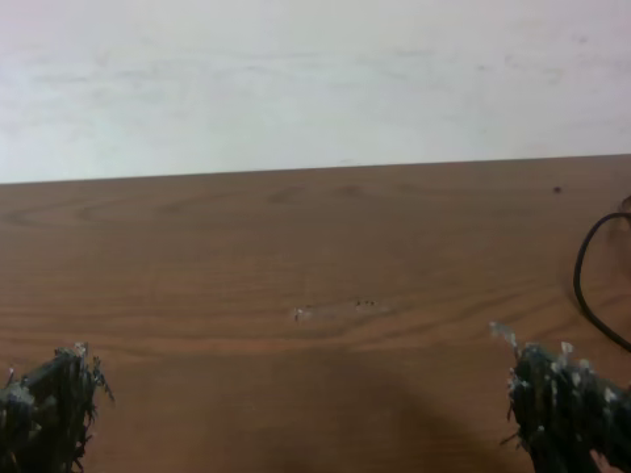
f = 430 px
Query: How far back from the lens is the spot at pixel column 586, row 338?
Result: 0.337 meters
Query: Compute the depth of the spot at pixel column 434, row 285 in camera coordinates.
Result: 0.392 meters
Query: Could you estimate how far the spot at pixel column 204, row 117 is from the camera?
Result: 0.567 meters
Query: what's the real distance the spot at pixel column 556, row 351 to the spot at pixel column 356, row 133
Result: 0.378 meters
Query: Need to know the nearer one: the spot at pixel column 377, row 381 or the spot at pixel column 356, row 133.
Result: the spot at pixel column 377, row 381
